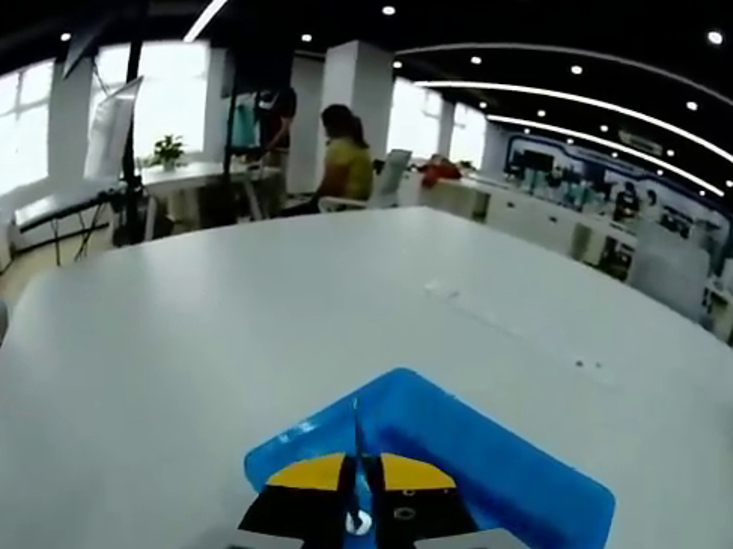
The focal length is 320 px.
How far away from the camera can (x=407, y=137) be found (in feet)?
16.640

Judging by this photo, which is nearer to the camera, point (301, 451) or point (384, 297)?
point (301, 451)

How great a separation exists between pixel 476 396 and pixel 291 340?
185 mm

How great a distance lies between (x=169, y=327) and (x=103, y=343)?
8.3 centimetres

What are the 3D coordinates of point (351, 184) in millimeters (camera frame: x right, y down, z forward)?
(-89, -547, 1876)

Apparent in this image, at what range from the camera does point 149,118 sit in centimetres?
303.6

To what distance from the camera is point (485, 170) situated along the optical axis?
5398 mm

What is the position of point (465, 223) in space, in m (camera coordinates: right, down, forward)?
(0.302, -0.159, 0.932)

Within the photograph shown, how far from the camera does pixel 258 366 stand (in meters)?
0.265

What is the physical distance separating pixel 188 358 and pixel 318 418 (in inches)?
6.68

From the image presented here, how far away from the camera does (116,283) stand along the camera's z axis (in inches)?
14.57

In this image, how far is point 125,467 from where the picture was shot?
14.0cm

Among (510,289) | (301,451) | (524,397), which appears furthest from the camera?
(510,289)

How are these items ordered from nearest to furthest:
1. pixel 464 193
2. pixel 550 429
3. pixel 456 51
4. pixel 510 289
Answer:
pixel 550 429
pixel 510 289
pixel 464 193
pixel 456 51

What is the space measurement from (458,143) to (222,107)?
402.0 centimetres

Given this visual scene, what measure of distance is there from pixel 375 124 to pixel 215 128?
85.68 inches

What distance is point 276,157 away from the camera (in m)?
2.251

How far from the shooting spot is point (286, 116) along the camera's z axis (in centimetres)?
227.9

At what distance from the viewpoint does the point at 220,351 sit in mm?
275

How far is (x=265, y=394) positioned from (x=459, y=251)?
517 mm

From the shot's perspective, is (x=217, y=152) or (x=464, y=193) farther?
(x=217, y=152)

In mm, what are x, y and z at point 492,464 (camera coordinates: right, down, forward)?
(79, 114, 159)

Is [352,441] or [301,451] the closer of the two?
[301,451]
